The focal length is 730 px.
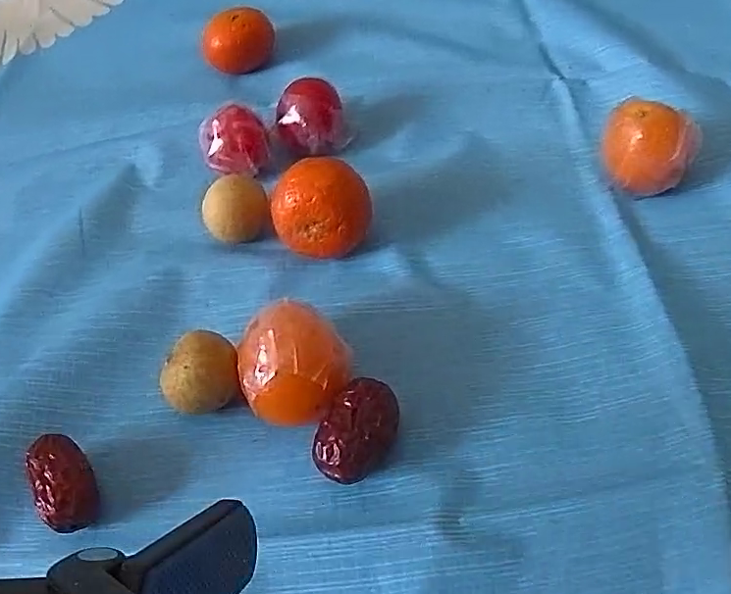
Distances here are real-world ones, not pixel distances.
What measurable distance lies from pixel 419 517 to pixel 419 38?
0.264m

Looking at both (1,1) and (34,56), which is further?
(1,1)

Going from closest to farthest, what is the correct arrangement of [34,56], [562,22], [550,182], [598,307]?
[598,307]
[550,182]
[562,22]
[34,56]

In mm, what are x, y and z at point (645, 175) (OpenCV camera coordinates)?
(107, -48, 269)

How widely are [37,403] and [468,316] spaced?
15.4 cm

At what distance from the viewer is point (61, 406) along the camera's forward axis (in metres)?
0.237

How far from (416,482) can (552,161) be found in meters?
0.158

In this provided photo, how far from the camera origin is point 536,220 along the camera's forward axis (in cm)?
27.4

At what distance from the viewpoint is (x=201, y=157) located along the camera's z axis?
0.324 meters

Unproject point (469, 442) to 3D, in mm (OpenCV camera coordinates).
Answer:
(30, 43, 212)

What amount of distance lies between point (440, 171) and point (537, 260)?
6.3cm

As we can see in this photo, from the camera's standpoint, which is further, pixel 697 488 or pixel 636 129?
pixel 636 129

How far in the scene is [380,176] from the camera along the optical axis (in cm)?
30.1

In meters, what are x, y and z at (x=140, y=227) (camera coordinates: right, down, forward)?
(-0.094, -0.029, 0.297)

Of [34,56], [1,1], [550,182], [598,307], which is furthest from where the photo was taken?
[1,1]

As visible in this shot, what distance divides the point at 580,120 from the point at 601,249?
84 millimetres

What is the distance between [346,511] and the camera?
0.662ft

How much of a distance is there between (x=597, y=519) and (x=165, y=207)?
0.213 metres

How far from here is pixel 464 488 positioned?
0.660 ft

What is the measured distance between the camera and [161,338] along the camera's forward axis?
10.02 inches

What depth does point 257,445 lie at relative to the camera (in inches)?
8.69

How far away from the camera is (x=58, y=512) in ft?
0.659

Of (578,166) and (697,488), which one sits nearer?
(697,488)
